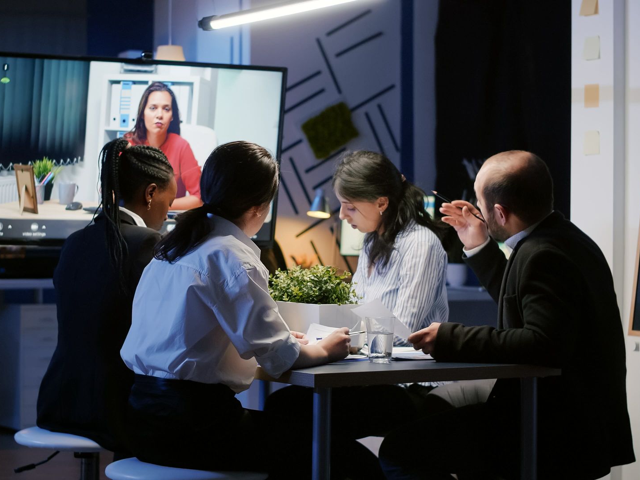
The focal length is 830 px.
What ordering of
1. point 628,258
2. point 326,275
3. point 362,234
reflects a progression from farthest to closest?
point 362,234
point 628,258
point 326,275

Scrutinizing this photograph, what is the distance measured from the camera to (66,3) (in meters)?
6.21

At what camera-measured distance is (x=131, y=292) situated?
211 cm

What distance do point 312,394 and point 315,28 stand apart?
4221 mm

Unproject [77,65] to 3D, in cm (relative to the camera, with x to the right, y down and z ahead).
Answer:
(-124, -89, 423)

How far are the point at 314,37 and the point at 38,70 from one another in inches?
93.0

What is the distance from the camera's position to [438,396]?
2.50 m

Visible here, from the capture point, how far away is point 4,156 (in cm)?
416

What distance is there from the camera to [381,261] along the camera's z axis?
282 centimetres

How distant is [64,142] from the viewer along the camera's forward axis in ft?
13.9

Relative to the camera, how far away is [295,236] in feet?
19.4

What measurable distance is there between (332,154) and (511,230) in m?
3.92

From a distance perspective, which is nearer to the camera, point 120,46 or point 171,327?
point 171,327

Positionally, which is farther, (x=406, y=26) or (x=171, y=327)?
(x=406, y=26)

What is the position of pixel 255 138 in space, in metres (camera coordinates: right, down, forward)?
(-0.35, -0.54, 4.43)

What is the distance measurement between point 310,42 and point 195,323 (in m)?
4.56

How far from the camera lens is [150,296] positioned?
1.82 metres

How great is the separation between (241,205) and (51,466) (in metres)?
2.84

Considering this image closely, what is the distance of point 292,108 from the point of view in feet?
19.5

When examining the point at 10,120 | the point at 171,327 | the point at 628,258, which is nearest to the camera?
the point at 171,327

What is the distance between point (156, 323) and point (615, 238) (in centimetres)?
199

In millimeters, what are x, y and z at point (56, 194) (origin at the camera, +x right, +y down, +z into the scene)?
(-1349, -235, 4220)
